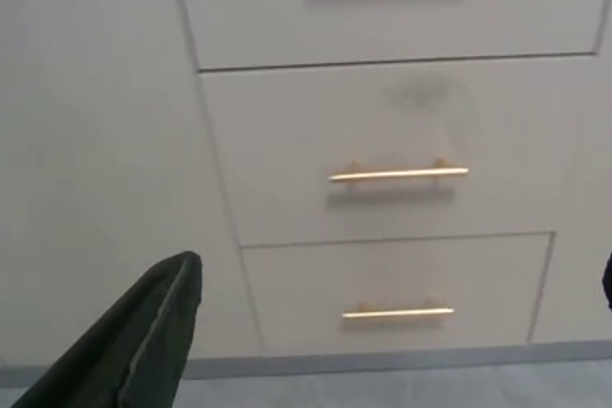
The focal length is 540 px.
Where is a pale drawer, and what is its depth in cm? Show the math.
Location: (485, 114)
Endpoints: (221, 160), (576, 143)
Apparent size = √((576 - 221)² + (160 - 143)²) = 355 px
Real size ≈ 40.1 cm
Distance = focal length · real size / apparent size = 540 · 40.1 / 355 = 61.0 cm
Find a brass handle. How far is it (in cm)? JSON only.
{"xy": [440, 170], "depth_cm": 61.7}
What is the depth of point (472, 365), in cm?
85.6
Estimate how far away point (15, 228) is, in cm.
64.7
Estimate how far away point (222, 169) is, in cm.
60.9
